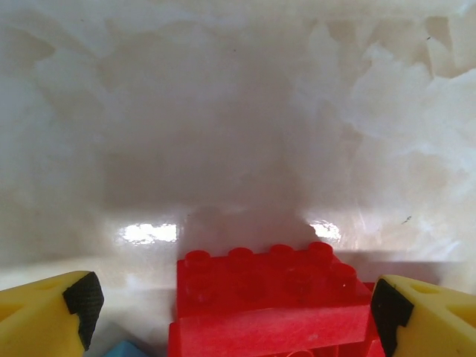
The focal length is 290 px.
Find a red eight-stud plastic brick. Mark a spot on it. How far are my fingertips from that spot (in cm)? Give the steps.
Where the fingertips would meet: at (235, 287), depth ≈ 9.4 cm
Red eight-stud plastic brick: at (285, 301), depth ≈ 9.0 cm
Forward = object depth - fingertip depth = 9.0 - 9.4 = -0.4 cm
Right of the fingertips ≈ 1.5 cm
Down from the fingertips ≈ 0.3 cm
Total distance = sqrt(forward^2 + right^2 + down^2) = sqrt((-0.4)^2 + 1.5^2 + 0.3^2) = 1.6 cm
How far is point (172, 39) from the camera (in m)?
0.089
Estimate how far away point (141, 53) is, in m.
0.089
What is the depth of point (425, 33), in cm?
10.3
